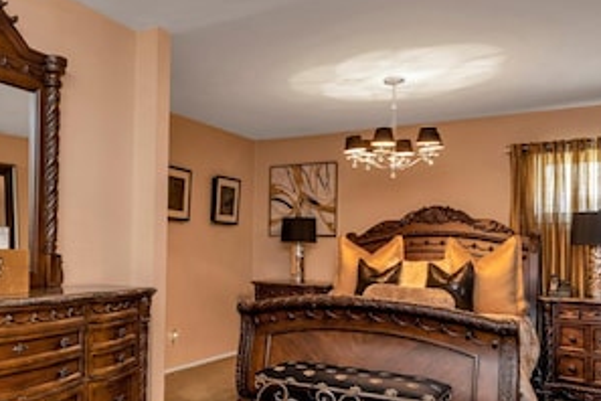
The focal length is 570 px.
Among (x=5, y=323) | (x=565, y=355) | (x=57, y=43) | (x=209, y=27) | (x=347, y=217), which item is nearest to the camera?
(x=5, y=323)

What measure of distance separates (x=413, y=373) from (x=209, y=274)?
281 centimetres

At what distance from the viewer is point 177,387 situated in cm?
460

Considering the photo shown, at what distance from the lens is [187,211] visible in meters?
5.54

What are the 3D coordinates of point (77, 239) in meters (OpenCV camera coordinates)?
(-1.18, 0.20, 2.85)

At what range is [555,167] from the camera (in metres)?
5.50

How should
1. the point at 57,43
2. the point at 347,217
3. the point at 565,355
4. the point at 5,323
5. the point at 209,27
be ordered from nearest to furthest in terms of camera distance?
the point at 5,323, the point at 57,43, the point at 209,27, the point at 565,355, the point at 347,217

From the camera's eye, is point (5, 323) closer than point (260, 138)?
Yes

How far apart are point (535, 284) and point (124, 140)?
3.84m

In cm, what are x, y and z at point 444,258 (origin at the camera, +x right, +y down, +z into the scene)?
(126, 55, 559)

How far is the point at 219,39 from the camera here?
3.58 meters

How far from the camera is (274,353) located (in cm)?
403

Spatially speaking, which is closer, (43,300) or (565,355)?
(43,300)

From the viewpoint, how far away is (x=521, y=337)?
390cm

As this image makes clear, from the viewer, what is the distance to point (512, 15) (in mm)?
3455

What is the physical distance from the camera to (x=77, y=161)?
9.42 ft

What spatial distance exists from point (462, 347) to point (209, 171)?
3.29 m

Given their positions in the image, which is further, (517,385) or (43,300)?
(517,385)

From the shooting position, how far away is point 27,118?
2.59 m

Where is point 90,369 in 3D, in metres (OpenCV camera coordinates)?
(-0.90, 0.72, 2.28)

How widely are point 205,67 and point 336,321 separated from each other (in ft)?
6.53

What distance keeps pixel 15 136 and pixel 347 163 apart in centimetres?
425

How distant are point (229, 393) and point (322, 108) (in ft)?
8.71
